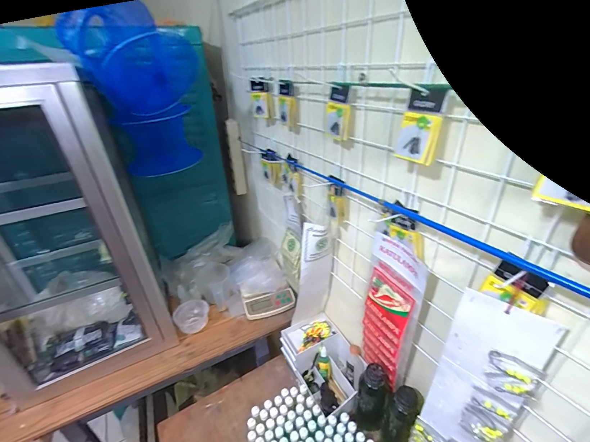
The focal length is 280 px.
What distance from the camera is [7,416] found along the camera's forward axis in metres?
0.655

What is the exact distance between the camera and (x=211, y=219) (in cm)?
112.0

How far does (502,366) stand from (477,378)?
4.7cm

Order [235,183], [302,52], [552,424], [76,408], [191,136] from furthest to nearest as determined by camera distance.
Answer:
[235,183] > [191,136] > [76,408] > [302,52] > [552,424]

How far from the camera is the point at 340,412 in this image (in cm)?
65.9

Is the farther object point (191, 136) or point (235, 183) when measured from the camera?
point (235, 183)

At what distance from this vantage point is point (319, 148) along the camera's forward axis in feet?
2.000

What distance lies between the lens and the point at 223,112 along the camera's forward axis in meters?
0.973

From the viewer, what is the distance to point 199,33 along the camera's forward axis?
0.736 m

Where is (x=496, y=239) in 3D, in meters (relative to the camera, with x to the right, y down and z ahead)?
(0.254, 0.024, 0.356)

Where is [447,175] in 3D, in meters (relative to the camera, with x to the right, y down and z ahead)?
(0.208, -0.063, 0.388)

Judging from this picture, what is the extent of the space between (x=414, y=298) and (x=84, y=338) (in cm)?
77.9

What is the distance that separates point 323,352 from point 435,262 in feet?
1.490

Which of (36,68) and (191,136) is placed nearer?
(36,68)

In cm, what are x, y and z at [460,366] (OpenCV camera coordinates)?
(23.6, 20.8, 40.4)

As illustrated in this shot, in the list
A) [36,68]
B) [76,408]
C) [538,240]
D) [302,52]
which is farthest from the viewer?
[76,408]

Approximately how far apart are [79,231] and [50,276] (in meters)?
0.143

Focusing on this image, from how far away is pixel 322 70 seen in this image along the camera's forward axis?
20.16 inches

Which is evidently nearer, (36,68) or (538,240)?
(538,240)

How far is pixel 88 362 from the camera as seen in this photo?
70.5cm

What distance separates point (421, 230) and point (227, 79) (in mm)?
711

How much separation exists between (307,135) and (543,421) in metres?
0.602

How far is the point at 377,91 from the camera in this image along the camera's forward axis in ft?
1.434
